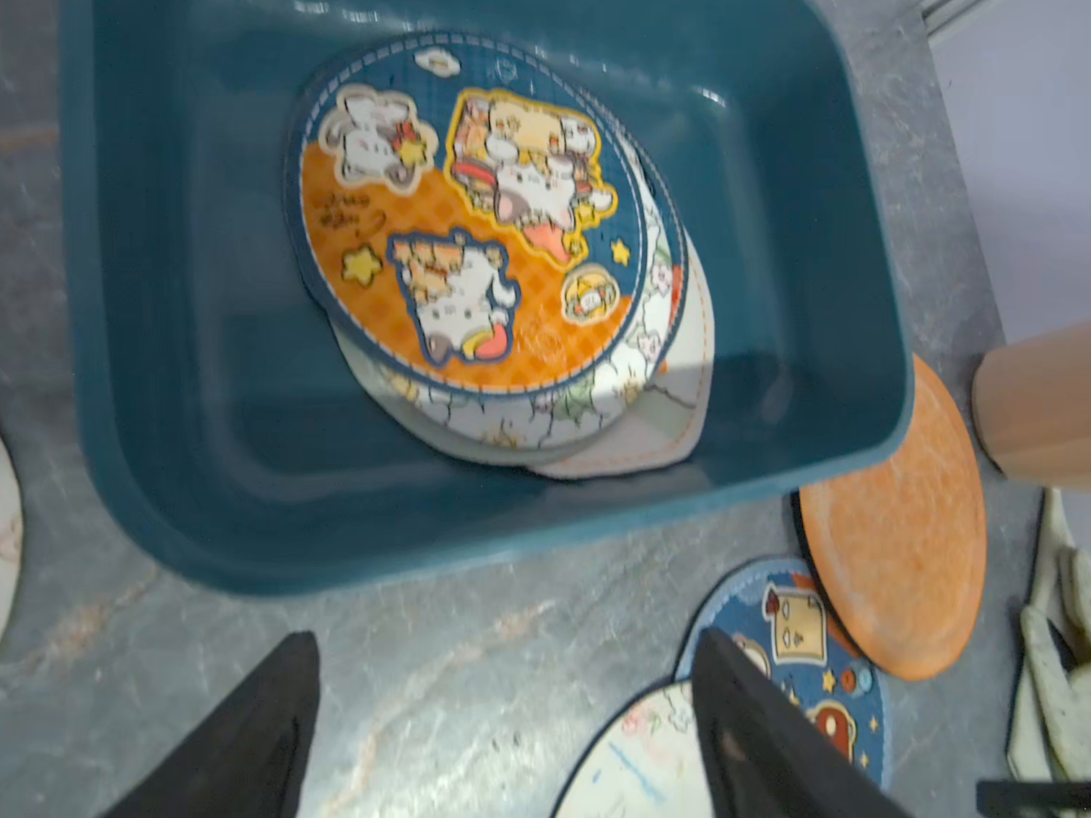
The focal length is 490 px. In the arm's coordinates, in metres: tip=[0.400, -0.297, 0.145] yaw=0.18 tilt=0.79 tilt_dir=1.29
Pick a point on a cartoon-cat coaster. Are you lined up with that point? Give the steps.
Cartoon-cat coaster: at (476, 232)
Spot straight below the gripper: (374, 574)
Offset right in the image ≈ 0.036 m
Offset up in the image ≈ 0.143 m
Image right, in the arm's axes = (cos(yaw), sin(yaw)) = (cos(0.18), sin(0.18)) = (0.984, 0.179)
Image up, in the arm's axes = (-sin(yaw), cos(yaw)) = (-0.179, 0.984)
Move = offset right × image right + offset up × image up = 0.036 × (0.984, 0.179) + 0.143 × (-0.179, 0.984) = (0.010, 0.147) m
New position = tip + move = (0.400, -0.297) + (0.010, 0.147) = (0.410, -0.150) m
Length of the move = √(0.010² + 0.147²) = 0.147 m
Lined up (within 0.02 m)? 0.147 ≥ 0.02, so no
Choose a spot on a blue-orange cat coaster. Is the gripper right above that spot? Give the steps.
Blue-orange cat coaster: at (770, 608)
Spot straight below the gripper: (374, 574)
Offset right in the image ≈ 0.228 m
Offset up in the image ≈ -0.030 m
Image right, in the arm's axes = (cos(yaw), sin(yaw)) = (cos(0.18), sin(0.18)) = (0.984, 0.179)
Image up, in the arm's axes = (-sin(yaw), cos(yaw)) = (-0.179, 0.984)
Move = offset right × image right + offset up × image up = 0.228 × (0.984, 0.179) + (-0.030) × (-0.179, 0.984) = (0.230, 0.011) m
New position = tip + move = (0.400, -0.297) + (0.230, 0.011) = (0.630, -0.286) m
Length of the move = √(0.230² + 0.011²) = 0.230 m
Lined up (within 0.02 m)? 0.230 ≥ 0.02, so no
